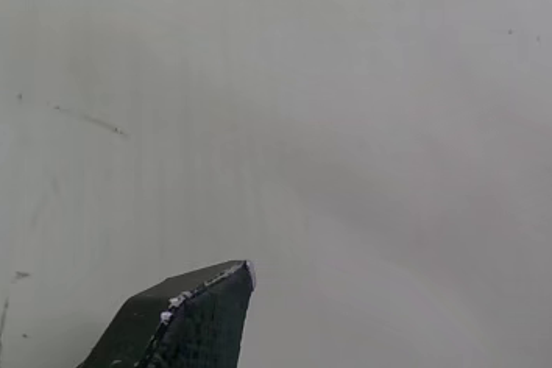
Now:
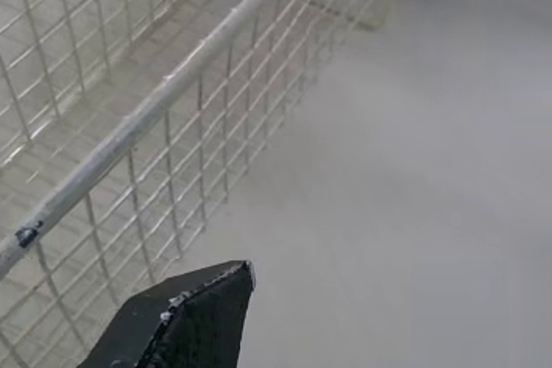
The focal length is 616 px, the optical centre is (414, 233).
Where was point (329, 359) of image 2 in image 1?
[194, 64]
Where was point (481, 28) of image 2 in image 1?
out of view
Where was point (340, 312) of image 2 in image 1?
[235, 25]
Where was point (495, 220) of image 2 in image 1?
[470, 46]
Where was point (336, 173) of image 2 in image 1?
out of view
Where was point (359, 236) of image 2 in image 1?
out of view
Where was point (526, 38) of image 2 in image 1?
out of view
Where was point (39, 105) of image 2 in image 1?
out of view
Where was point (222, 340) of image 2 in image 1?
on the gripper
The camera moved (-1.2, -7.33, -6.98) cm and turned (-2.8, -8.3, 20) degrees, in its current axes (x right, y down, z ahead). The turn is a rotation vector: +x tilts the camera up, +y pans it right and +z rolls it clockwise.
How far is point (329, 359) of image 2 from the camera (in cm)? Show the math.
Match in image 1: (194, 64)
Lens distortion: small
Corrected for the turn = (194, 64) rotated by (2.8, 8.3, -20) degrees = (239, 108)
Parallax in y = 108 - 359 = -251 px
Pixels from centre = 108 - 233 = -125 px
Depth = (focal length × move down - pixels from centre × move ahead) / parallax = (616 × (-7.33) - (-125) × (-6.98)) / (-251) = (-4515.28 - 872.5) / (-251) = -5387.78 / (-251) = 21.5 cm
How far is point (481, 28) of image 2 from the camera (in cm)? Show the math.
Match in image 1: out of view, so can't triangulate
Depth by eye ≈ 33.0 cm
